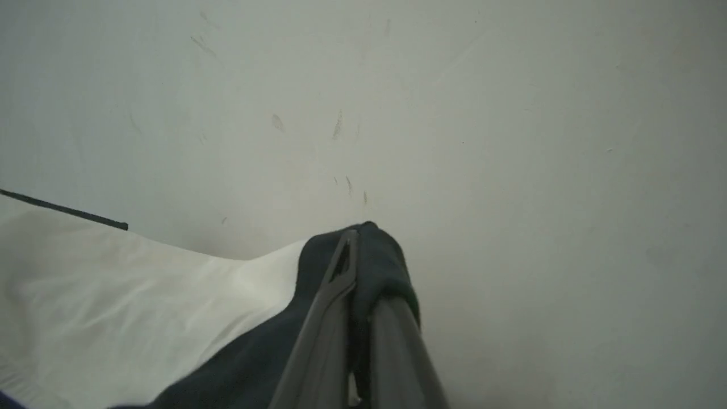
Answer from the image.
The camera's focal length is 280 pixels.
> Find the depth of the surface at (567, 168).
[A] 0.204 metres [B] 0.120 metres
A
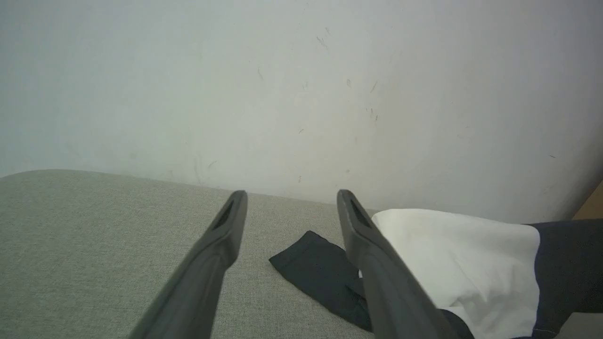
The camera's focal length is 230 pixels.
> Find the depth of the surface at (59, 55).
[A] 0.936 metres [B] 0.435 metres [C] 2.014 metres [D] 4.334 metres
B
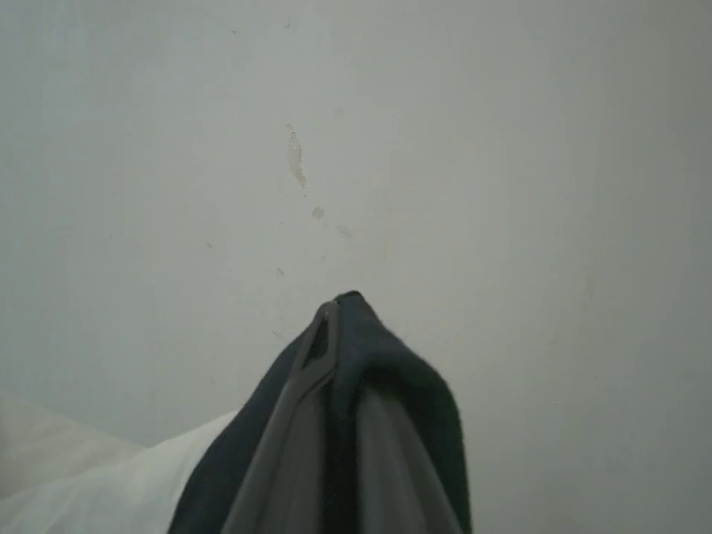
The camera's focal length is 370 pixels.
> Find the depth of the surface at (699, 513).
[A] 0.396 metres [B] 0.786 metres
A
